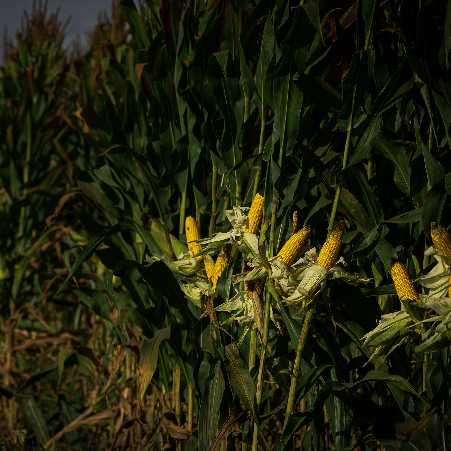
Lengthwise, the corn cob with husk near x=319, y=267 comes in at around 9.7 inches.
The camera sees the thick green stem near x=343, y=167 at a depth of 47.0 inches.
